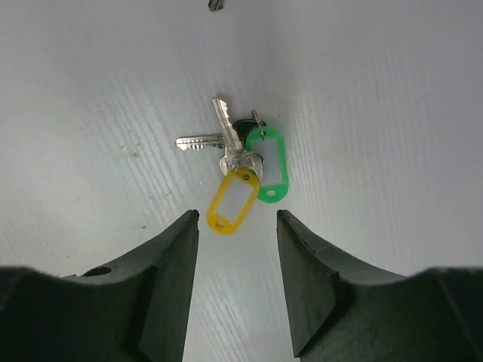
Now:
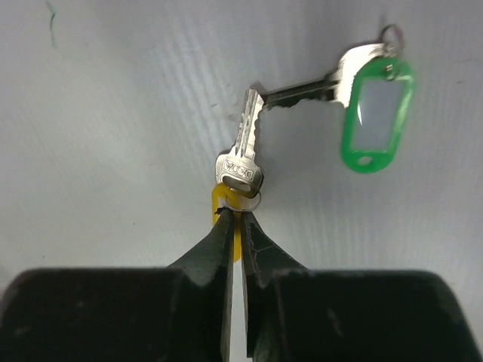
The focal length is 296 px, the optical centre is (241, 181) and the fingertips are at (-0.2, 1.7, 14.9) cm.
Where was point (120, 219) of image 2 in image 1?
[53, 253]
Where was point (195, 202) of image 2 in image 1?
[116, 225]
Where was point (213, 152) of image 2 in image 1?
[125, 182]
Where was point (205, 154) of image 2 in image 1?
[120, 185]
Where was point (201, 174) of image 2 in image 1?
[118, 200]
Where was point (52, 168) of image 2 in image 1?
out of view
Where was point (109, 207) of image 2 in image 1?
[42, 243]
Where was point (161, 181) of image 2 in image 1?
[86, 211]
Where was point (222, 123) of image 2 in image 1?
[129, 159]
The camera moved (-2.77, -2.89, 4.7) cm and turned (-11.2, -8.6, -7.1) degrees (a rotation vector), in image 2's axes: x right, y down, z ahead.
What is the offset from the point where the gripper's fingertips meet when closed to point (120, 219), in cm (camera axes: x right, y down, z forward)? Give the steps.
Same point in image 1: (53, 253)
Lens distortion: small
With the camera's turn undone = (53, 253) rotated by (11.2, 8.6, 7.1) degrees = (110, 172)
Disparity in y = 172 - 219 = -47 px
Pixels from centre = 172 - 181 = -9 px
Depth = (focal length * move down - pixels from centre * move ahead) / disparity = (296 * (-2.89) - (-9) * 4.7) / (-47) = (-855.44 - (-42.3)) / (-47) = -813.14 / (-47) = 17.3 cm
Right of the camera = (x - centre x) * depth / focal length = (120 - 241) * 17.3 / 296 = -7.1 cm
Down from the camera = (y - centre y) * depth / focal length = (219 - 181) * 17.3 / 296 = 2.2 cm
Offset = (right, down, depth) - fingertips = (-7.1, 2.2, 17.3) - (-0.2, 1.7, 14.9) = (-6.9, 0.5, 2.4) cm
Would the fingertips close on that exact spot? no
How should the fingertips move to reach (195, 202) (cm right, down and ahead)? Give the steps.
Same point in image 1: (116, 225)
Lens distortion: small
With the camera's turn undone = (116, 225) rotated by (11.2, 8.6, 7.1) degrees = (165, 154)
Disparity in y = 154 - 202 = -48 px
Pixels from centre = 154 - 181 = -27 px
Depth = (focal length * move down - pixels from centre * move ahead) / disparity = (296 * (-2.89) - (-27) * 4.7) / (-48) = (-855.44 - (-126.9)) / (-48) = -728.54 / (-48) = 15.2 cm
Right of the camera = (x - centre x) * depth / focal length = (195 - 241) * 15.2 / 296 = -2.4 cm
Down from the camera = (y - centre y) * depth / focal length = (202 - 181) * 15.2 / 296 = 1.1 cm
Offset = (right, down, depth) - fingertips = (-2.4, 1.1, 15.2) - (-0.2, 1.7, 14.9) = (-2.2, -0.6, 0.3) cm
Would the fingertips close on that exact spot? maybe
